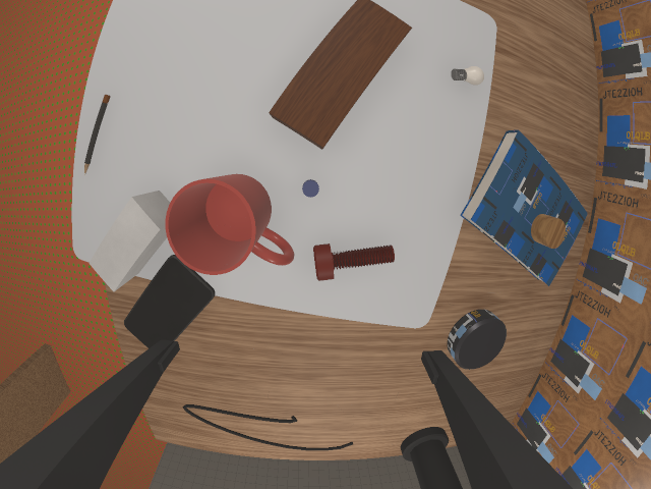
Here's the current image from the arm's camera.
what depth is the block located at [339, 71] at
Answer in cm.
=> 24cm
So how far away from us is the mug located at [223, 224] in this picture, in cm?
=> 31cm
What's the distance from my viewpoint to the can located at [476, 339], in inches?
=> 13in
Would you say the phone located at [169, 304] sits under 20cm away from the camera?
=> No
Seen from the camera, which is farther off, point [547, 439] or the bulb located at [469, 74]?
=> Point [547, 439]
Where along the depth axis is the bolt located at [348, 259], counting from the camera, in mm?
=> 301mm
